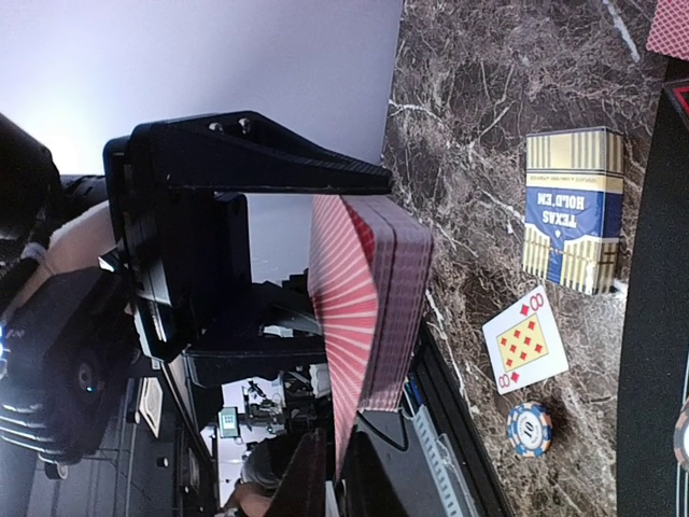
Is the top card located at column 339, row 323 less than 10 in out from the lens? Yes.
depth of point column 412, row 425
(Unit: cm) Approx. 44.2 cm.
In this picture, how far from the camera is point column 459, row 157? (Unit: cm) Approx. 32.8 cm.
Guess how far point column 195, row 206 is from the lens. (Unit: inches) Approx. 5.5 in.
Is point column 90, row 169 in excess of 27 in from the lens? No.
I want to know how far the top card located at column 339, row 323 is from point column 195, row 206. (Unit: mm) Approx. 74 mm.
